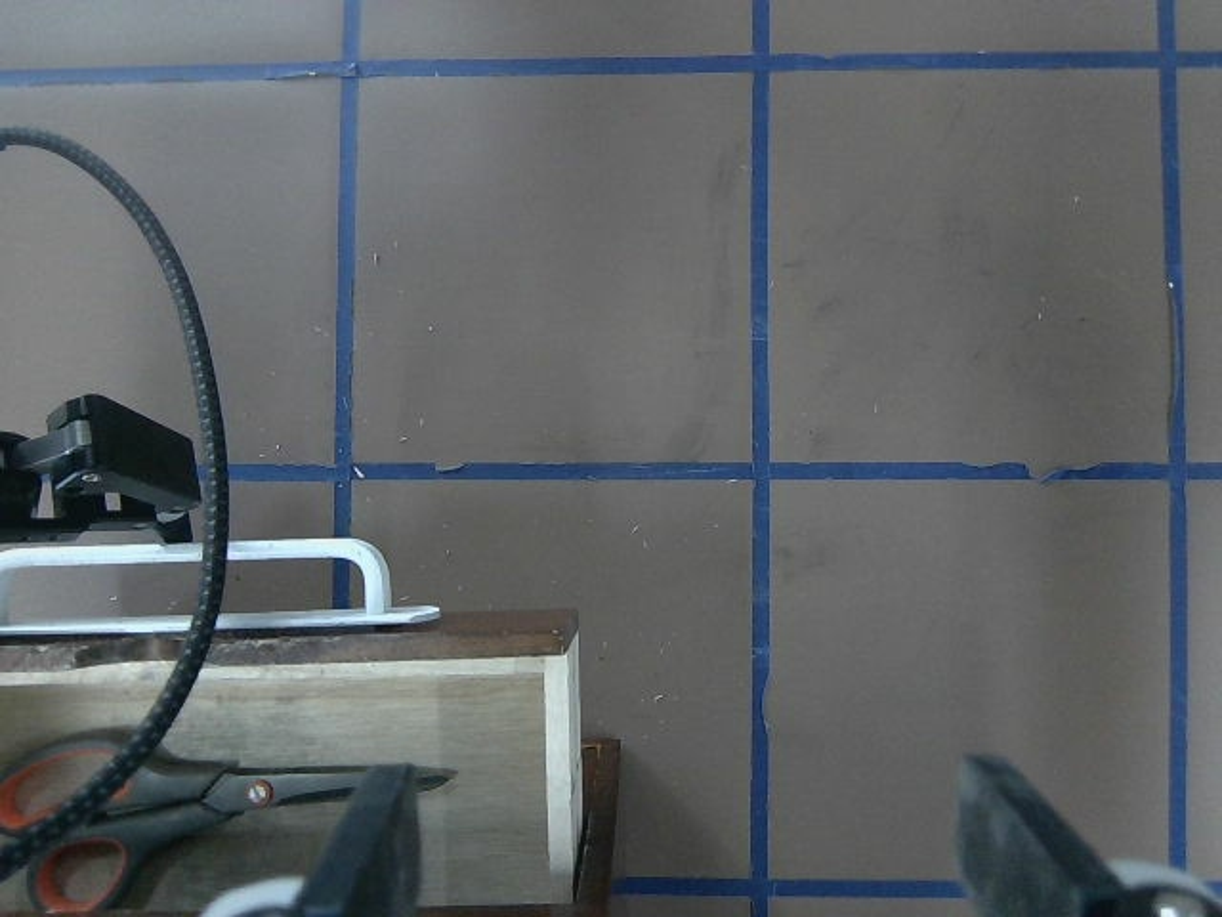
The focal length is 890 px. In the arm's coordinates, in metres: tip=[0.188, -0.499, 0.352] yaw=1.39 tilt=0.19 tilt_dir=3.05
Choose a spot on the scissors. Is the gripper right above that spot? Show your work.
Scissors: at (176, 797)
Spot straight below the gripper: (654, 614)
Offset right in the picture ~ -0.205 m
Offset up in the picture ~ -0.063 m
Picture right, in the arm's axes = (cos(yaw), sin(yaw)) = (cos(1.39), sin(1.39)) = (0.180, 0.984)
Picture up, in the arm's axes = (-sin(yaw), cos(yaw)) = (-0.984, 0.180)
Move = offset right * picture right + offset up * picture up = -0.205 * (0.180, 0.984) + (-0.063) * (-0.984, 0.180) = (0.025, -0.213) m
Goal = tip + move = (0.188, -0.499) + (0.025, -0.213) = (0.213, -0.712) m
Distance to move = sqrt(0.025**2 + (-0.213)**2) = 0.214 m
Lined up (within 0.02 m)? 0.214 >= 0.02, so no
